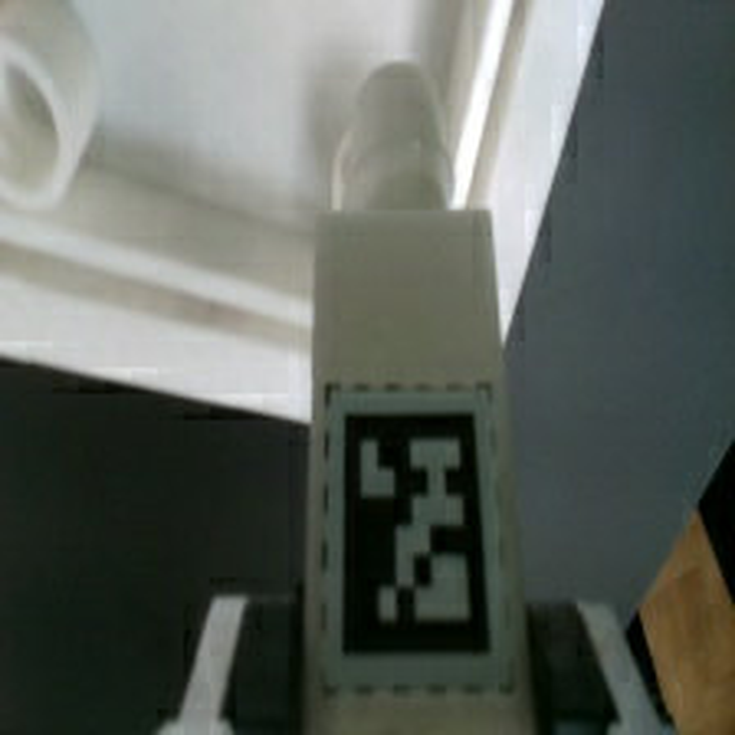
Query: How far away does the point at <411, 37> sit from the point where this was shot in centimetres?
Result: Around 17.7 centimeters.
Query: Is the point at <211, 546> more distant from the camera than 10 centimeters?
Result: Yes.
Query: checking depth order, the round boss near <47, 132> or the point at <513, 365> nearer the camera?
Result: The round boss near <47, 132>.
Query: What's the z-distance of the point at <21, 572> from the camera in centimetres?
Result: Around 27.4 centimeters.
